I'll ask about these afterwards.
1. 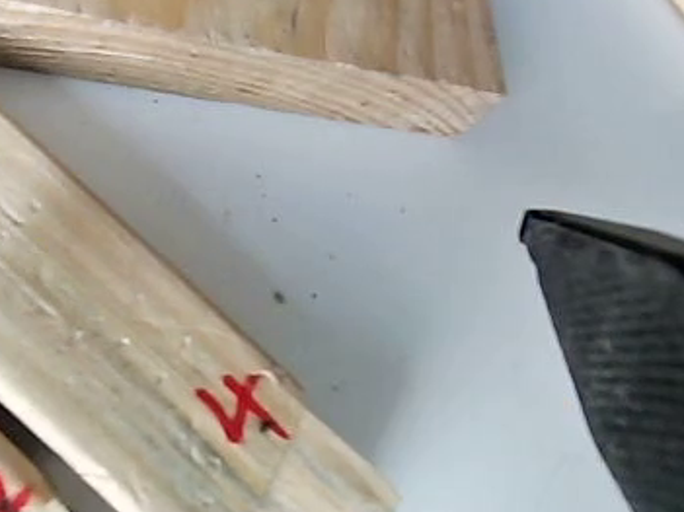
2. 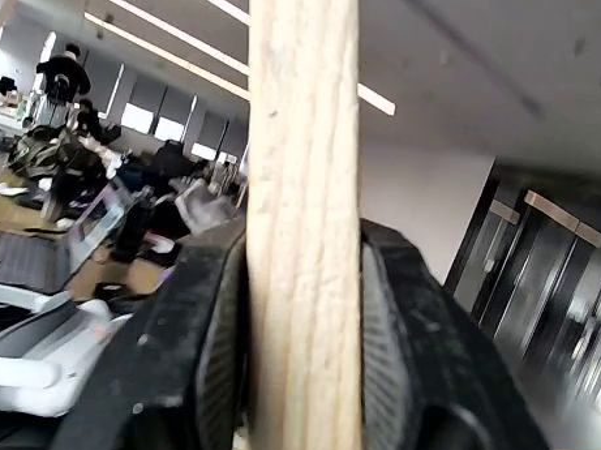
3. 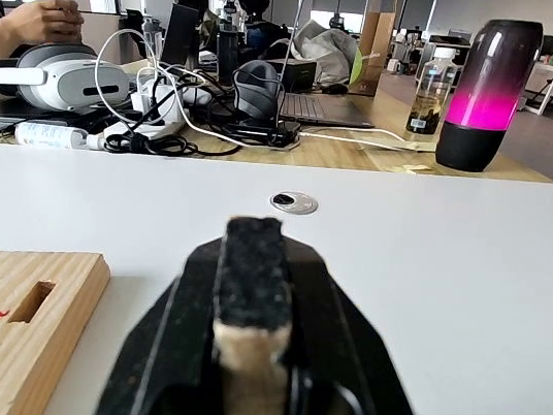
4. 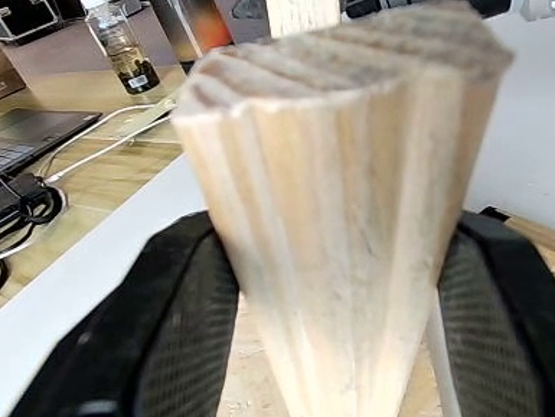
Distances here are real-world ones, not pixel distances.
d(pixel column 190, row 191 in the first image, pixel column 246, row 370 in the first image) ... 4.8 centimeters
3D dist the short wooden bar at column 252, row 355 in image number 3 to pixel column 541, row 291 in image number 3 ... 32.7 centimeters
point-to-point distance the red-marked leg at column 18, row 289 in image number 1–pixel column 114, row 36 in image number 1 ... 5.8 centimeters
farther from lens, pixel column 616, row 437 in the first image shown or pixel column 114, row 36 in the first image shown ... pixel column 114, row 36 in the first image shown
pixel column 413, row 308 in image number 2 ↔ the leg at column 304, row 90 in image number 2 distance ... 4.8 centimeters
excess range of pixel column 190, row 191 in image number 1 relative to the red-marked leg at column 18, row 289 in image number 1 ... 3.7 centimeters
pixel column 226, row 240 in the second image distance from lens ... 7.9 centimeters
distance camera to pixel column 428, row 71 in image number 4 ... 5.9 centimeters
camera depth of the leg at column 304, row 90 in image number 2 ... 8.2 centimeters
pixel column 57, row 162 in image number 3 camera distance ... 42.3 centimeters
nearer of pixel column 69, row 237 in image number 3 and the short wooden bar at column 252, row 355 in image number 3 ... the short wooden bar at column 252, row 355 in image number 3
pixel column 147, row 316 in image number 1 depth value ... 11.2 centimeters
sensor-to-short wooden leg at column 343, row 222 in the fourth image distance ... 7.2 centimeters
